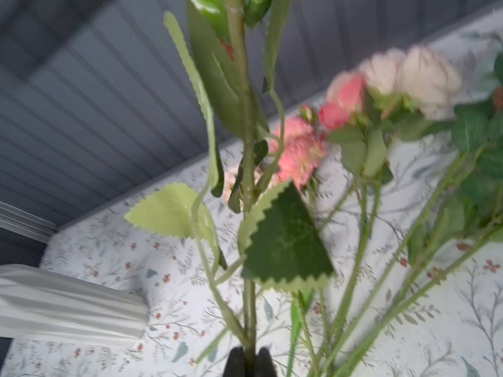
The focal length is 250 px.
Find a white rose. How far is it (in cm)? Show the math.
Position in the image: (430, 80)
Edge pixels: (405, 57), (450, 101)
Size in pixels = sqrt((450 - 405)^2 + (101 - 57)^2) = 63 px
Real size: about 7.4 cm
Distance = focal length * real size / size in pixels = 250 * 7.4 / 63 = 29.4 cm
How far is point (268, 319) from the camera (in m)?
0.331
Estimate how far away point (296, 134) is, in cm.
36.8
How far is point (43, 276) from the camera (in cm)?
32.0
